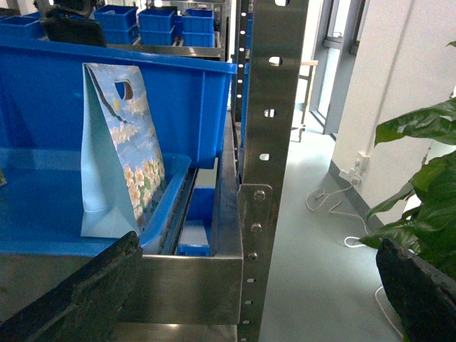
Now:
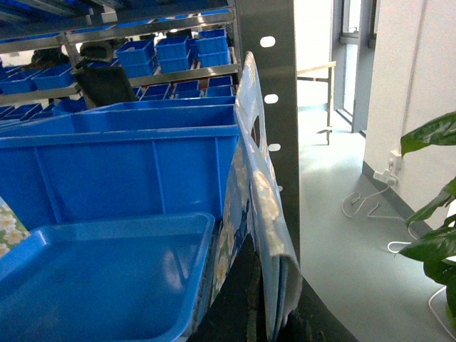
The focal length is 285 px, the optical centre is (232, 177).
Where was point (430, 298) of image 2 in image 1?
[377, 290]
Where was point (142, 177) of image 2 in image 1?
hidden
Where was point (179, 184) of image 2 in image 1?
[157, 120]
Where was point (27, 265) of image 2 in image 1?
out of view
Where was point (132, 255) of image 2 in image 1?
hidden
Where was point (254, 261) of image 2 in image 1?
on the gripper
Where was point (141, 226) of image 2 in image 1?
hidden
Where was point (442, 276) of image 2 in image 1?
hidden
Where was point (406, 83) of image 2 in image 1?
[382, 86]
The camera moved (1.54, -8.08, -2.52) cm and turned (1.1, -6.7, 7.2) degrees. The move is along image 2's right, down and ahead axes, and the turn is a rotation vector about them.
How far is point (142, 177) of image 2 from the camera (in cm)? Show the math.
Match in image 1: hidden, so can't triangulate
Depth ~ 47.3 cm
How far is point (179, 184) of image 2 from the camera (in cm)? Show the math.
Match in image 1: (157, 120)
Lens distortion: small
Without the rotation = (157, 120) rotated by (-1.1, 6.7, -7.2) degrees = (186, 134)
Parallax in y = 134 - 184 = -50 px
Pixels from centre = 134 - 177 = -43 px
Depth = (focal length * move down - pixels from centre * move ahead) / parallax = (285 * (-8.08) - (-43) * (-2.52)) / (-50) = (-2302.8 - 108.36) / (-50) = -2411.16 / (-50) = 48.2 cm
